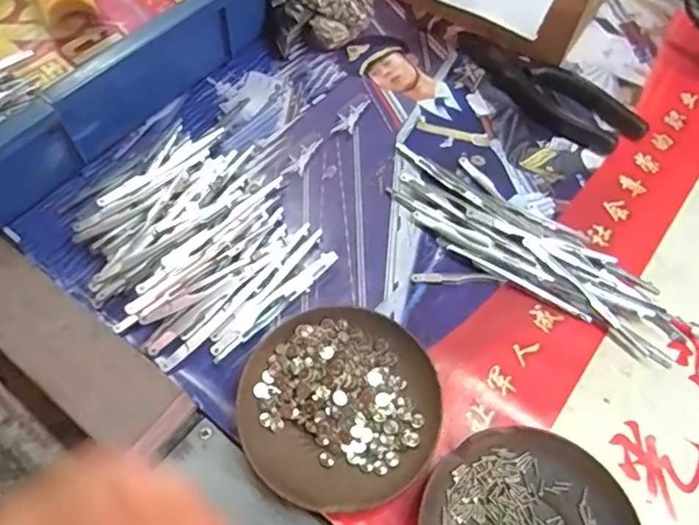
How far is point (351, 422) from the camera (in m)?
0.32
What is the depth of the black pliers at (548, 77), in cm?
45.3
